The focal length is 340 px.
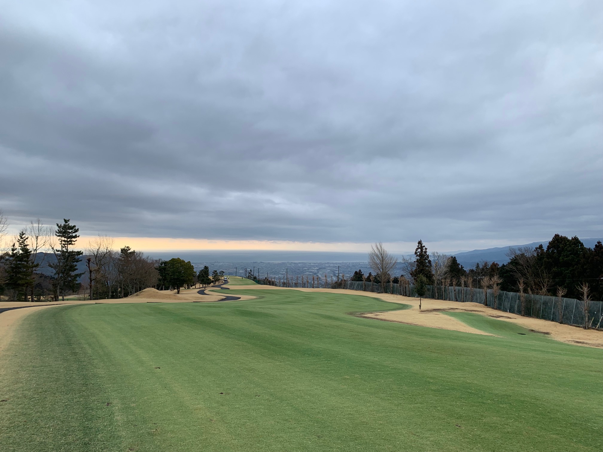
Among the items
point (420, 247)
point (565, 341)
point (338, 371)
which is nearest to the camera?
point (338, 371)

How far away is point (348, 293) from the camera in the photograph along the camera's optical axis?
5984 centimetres

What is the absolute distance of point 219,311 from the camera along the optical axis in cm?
2019

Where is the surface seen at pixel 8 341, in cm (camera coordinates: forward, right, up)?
(1200, -1048, -413)

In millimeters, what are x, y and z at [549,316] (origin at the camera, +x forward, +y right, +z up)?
(32594, 24103, -8771)

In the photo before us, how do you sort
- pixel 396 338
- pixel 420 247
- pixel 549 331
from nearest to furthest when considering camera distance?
1. pixel 396 338
2. pixel 549 331
3. pixel 420 247

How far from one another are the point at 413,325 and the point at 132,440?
657 inches

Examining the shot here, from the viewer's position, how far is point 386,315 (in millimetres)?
26500

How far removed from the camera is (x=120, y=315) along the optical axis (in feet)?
62.2

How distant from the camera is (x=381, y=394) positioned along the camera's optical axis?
6707mm

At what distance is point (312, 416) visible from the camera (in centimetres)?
563

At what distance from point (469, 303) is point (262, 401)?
43.1 m

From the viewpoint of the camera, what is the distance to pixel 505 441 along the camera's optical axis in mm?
4816

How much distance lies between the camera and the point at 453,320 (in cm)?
2541

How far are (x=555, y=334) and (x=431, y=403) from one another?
24.0 metres

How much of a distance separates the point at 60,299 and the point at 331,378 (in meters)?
81.3

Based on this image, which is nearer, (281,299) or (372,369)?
(372,369)

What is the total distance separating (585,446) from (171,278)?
6665 centimetres

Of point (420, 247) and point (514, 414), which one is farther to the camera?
point (420, 247)

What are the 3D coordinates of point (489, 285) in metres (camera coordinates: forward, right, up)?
(50.25, 28.19, -8.95)

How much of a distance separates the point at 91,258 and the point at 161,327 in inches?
2340

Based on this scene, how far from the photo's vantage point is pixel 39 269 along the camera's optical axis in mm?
70812
